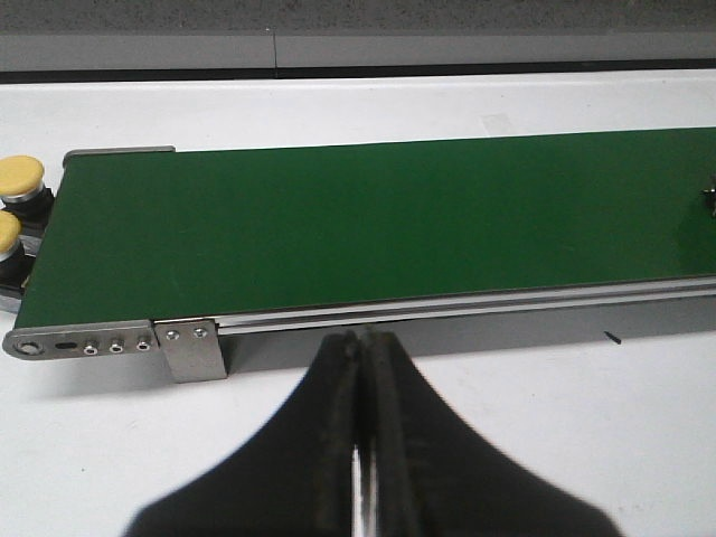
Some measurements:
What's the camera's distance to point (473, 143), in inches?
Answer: 17.3 in, roughly.
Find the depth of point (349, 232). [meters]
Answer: Looks like 0.370 m.
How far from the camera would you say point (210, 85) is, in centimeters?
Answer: Looks like 59.2 cm.
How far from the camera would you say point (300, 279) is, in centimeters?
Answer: Roughly 34.2 cm from the viewpoint.
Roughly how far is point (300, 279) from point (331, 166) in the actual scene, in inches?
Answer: It's about 4.3 in.
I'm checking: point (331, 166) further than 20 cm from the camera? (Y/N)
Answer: Y
